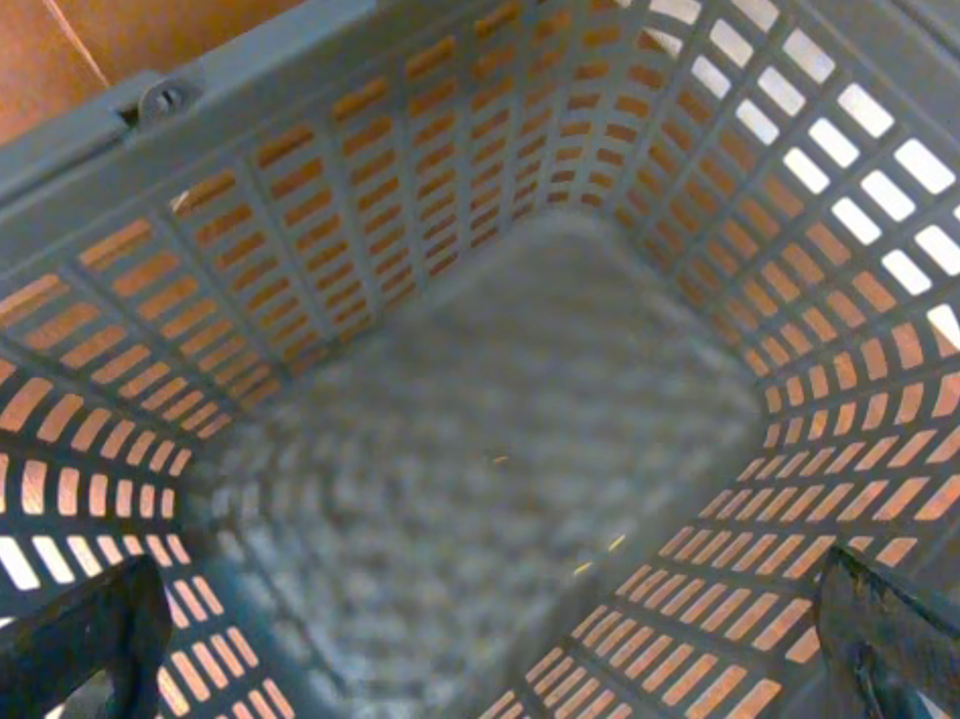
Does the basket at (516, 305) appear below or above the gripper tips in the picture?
The basket at (516, 305) appears above the gripper tips in the picture.
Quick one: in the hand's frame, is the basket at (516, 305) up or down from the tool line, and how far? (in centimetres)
It's 10.3 cm down.
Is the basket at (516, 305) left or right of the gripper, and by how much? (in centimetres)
I'd say 1.3 cm to the right.
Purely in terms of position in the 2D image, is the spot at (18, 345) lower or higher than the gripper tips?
The spot at (18, 345) is higher in the 2D image.
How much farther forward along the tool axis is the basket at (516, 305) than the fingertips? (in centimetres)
Approx. 36.8 cm.
